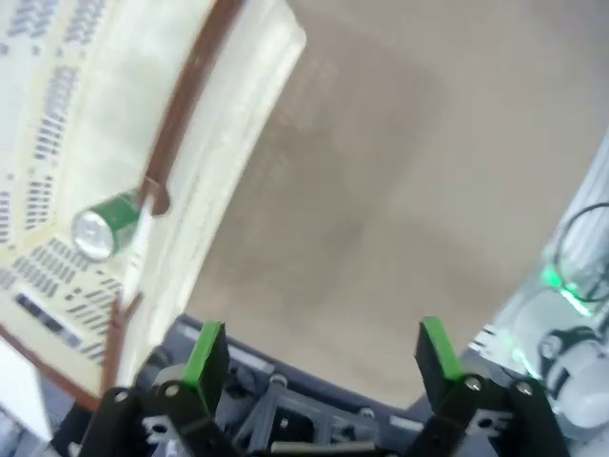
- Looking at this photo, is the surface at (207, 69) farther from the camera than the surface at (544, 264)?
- No.
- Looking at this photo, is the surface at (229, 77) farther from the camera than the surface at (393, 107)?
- No.
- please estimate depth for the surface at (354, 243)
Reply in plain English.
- Close to 38.5 centimetres.
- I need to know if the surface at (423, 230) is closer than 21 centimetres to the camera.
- No.
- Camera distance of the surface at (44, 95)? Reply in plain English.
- 28.4 centimetres.
